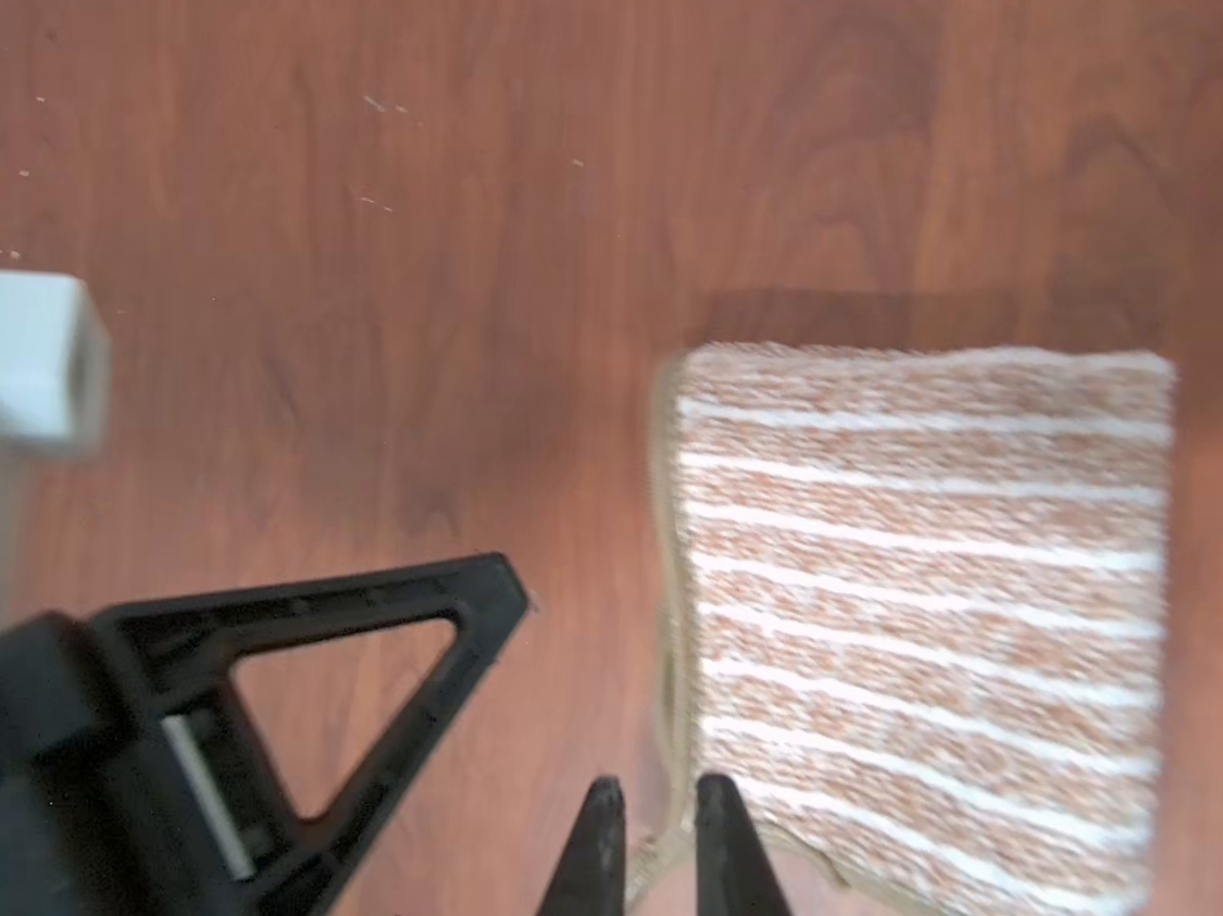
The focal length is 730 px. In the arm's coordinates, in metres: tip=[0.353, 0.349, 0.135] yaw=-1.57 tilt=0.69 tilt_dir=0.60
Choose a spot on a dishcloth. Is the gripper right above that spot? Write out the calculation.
Dishcloth: at (911, 515)
Going straight down, the gripper lands at: (685, 829)
Gap right in the picture ≈ 0.013 m
Gap up in the picture ≈ 0.035 m
Picture right, in the arm's axes = (cos(yaw), sin(yaw)) = (cos(-1.57), sin(-1.57)) = (0.001, -1.000)
Picture up, in the arm's axes = (-sin(yaw), cos(yaw)) = (1.000, 0.001)
Move = gap right * picture right + gap up * picture up = 0.013 * (0.001, -1.000) + 0.035 * (1.000, 0.001) = (0.035, -0.013) m
New position = tip + move = (0.353, 0.349) + (0.035, -0.013) = (0.388, 0.336) m
Distance to move = sqrt(0.035^2 + (-0.013)^2) = 0.037 m
Lined up (within 0.02 m)? 0.037 >= 0.02, so no
